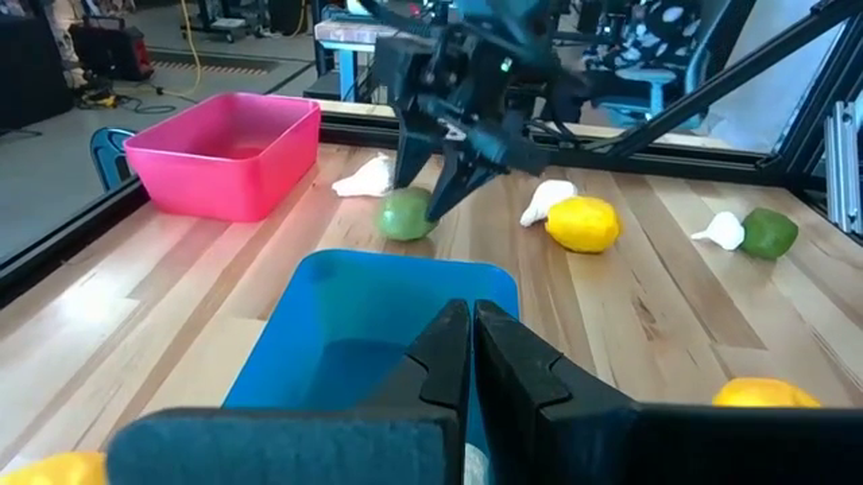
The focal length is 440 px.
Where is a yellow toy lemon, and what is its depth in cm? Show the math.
Location: (583, 227)
Edge pixels: (546, 224), (618, 224)
Size in the image = 618 - 546 = 72 px
Actual size ≈ 6.2 cm
Depth = focal length × actual size / size in the image = 440 × 6.2 / 72 = 37.9 cm
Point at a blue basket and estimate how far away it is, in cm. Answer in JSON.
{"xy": [364, 298], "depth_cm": 28.0}
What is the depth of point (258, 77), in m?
3.860
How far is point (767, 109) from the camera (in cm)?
61.0
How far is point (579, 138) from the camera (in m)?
0.595
